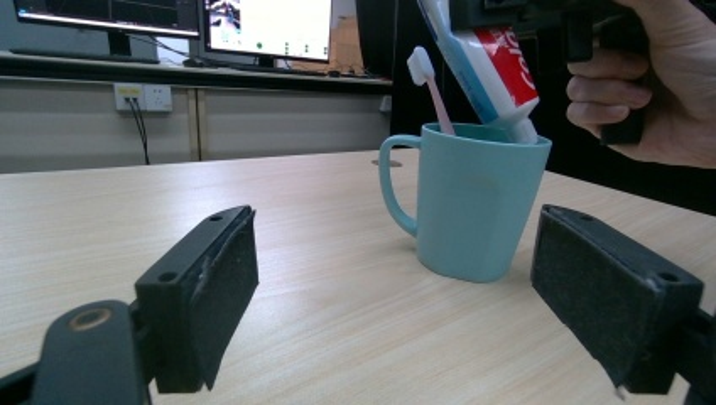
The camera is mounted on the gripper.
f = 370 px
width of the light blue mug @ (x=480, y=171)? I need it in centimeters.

10.8cm.

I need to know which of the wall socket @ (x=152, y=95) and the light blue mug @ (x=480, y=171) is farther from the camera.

The wall socket.

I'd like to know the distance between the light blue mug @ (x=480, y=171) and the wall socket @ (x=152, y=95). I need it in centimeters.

131.3cm.

